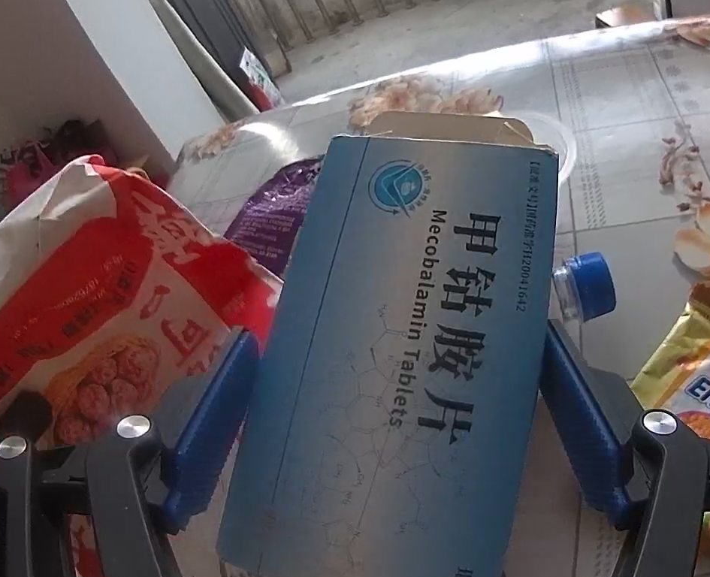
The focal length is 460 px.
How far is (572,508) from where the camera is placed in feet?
0.600

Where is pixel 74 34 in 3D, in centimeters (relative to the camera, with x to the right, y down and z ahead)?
(-77.0, -62.2, 91.9)

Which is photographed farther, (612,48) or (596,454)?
(612,48)

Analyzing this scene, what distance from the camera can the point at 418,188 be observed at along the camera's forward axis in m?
0.131

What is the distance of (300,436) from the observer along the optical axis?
0.118m

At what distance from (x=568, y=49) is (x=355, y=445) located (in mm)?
431

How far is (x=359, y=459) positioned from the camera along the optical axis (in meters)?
0.113

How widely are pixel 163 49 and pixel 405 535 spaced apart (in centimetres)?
145.1

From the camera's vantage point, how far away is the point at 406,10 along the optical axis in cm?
200.2

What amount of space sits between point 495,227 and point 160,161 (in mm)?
1295

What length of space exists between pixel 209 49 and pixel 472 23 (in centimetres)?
105.1

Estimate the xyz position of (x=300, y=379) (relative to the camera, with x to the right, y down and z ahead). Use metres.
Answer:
(-0.015, 0.025, 0.123)

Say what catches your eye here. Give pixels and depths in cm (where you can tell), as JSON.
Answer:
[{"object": "blue cap", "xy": [587, 287], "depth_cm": 19.4}, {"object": "blue medicine box", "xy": [396, 368], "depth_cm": 11.8}, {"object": "purple wrapper", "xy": [276, 212]}, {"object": "clear plastic container", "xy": [568, 151]}]

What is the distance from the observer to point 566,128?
12.84 inches

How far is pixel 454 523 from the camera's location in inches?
4.04

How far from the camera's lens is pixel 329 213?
0.139 meters

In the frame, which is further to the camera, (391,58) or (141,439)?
(391,58)

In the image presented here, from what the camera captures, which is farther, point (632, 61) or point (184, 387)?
point (632, 61)
